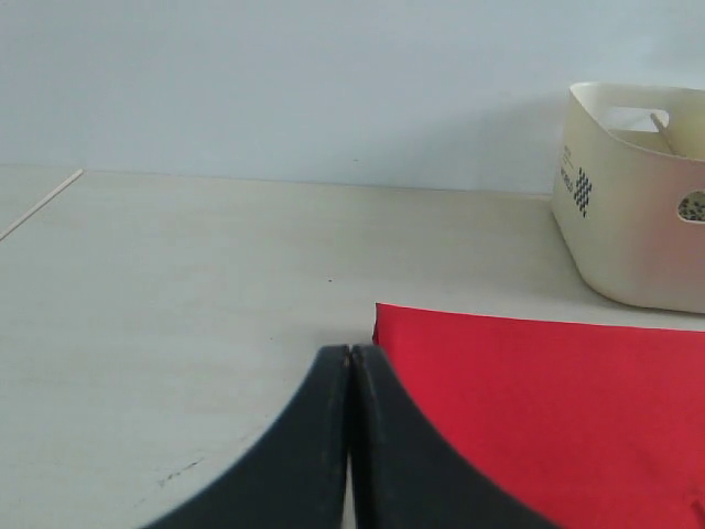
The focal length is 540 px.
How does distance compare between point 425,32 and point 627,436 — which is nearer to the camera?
point 627,436

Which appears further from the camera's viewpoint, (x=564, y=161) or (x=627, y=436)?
(x=564, y=161)

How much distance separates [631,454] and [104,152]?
0.627 metres

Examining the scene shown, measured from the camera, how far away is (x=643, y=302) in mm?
460

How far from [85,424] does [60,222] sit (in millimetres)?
295

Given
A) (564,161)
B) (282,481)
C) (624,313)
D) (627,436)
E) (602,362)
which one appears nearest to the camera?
(282,481)

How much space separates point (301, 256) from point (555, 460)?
29.1 cm

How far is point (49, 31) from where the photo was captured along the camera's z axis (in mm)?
597

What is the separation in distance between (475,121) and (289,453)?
0.594 metres

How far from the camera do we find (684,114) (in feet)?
1.928

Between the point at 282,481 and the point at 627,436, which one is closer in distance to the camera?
the point at 282,481

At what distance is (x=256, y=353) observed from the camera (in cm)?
40.6

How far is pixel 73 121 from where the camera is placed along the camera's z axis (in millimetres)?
651

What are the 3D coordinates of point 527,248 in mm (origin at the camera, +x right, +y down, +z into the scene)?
(179, 9, 552)

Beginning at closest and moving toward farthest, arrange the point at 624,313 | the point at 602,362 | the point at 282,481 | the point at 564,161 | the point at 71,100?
the point at 282,481, the point at 602,362, the point at 624,313, the point at 564,161, the point at 71,100

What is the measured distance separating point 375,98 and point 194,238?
0.254 meters

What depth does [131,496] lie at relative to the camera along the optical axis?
0.304 m

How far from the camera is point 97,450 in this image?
1.080ft

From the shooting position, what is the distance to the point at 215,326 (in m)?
0.430

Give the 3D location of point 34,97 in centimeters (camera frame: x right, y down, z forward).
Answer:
(-36.7, -16.6, 63.7)

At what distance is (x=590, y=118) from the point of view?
478mm

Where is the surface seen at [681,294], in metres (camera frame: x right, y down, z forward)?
(0.272, 0.045, 0.450)

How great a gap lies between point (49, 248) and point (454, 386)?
404 mm
